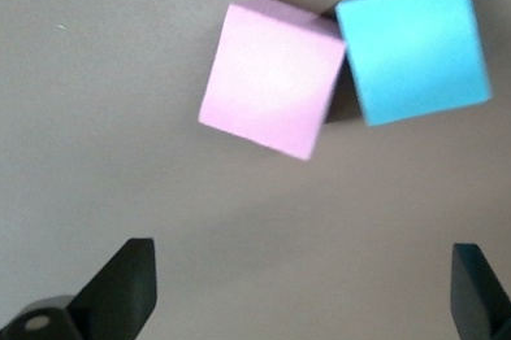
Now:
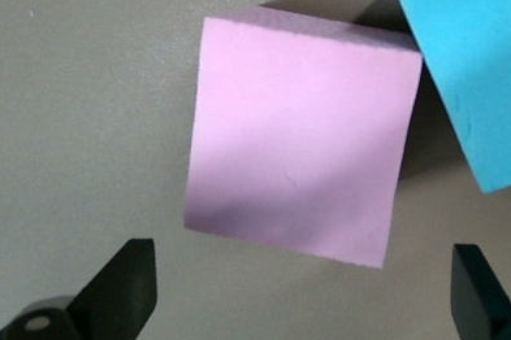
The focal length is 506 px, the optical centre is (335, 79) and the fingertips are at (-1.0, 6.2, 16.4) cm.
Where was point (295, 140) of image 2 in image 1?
[269, 81]
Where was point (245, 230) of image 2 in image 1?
[233, 127]
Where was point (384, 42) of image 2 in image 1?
[328, 33]
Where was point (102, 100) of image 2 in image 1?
[148, 39]
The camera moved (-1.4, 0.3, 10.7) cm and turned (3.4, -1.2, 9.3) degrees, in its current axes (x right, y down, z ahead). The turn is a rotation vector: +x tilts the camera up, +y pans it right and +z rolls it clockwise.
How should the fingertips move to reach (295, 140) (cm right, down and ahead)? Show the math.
Same point in image 1: (269, 81)
Lens distortion: small, but the point shifts too little to triangulate reliably
Depth ≈ 13.8 cm
Right of the camera = (x − centre x) × depth / focal length = (295 − 335) × 13.8 / 506 = -1.1 cm
Down from the camera = (y − centre y) × depth / focal length = (140 − 79) × 13.8 / 506 = 1.7 cm
From the fingertips = (right, down, depth) − fingertips = (-1.1, 1.7, 13.8) − (-1.0, 6.2, 16.4) = (-0.1, -4.5, -2.6) cm
Between the fingers? no
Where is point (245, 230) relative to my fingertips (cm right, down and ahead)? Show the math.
Same point in image 1: (233, 127)
Lens distortion: small
With the camera's turn undone = (233, 127) rotated by (-3.4, 1.2, -9.3) degrees = (255, 172)
Parallax in y = 172 − 230 = -58 px
Pixels from centre = 172 − 79 = 93 px
Depth = (focal length × move down − pixels from centre × move ahead) / parallax = (506 × 0.3 − 93 × 10.7) / (-58) = (151.8 − 995.1) / (-58) = -843.3 / (-58) = 14.5 cm
Right of the camera = (x − centre x) × depth / focal length = (245 − 335) × 14.5 / 506 = -2.6 cm
Down from the camera = (y − centre y) × depth / focal length = (230 − 79) × 14.5 / 506 = 4.3 cm
From the fingertips = (right, down, depth) − fingertips = (-2.6, 4.3, 14.5) − (-1.0, 6.2, 16.4) = (-1.6, -1.9, -1.9) cm
Between the fingers? no
